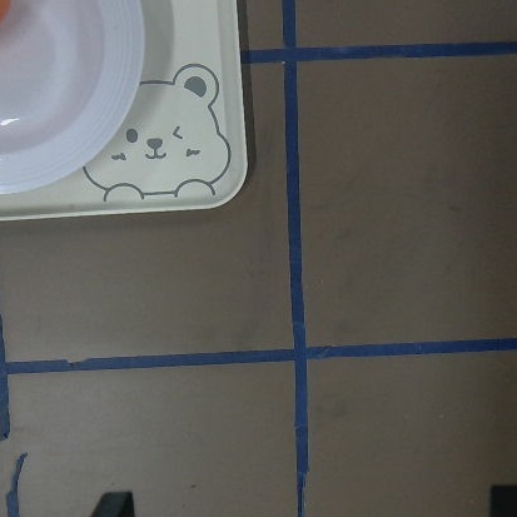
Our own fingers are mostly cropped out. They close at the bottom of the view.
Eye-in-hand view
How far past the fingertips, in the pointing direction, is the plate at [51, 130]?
Approximately 30.1 centimeters.
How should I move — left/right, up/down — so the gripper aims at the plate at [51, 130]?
Left by 17.7 centimeters, then up by 15.5 centimeters.
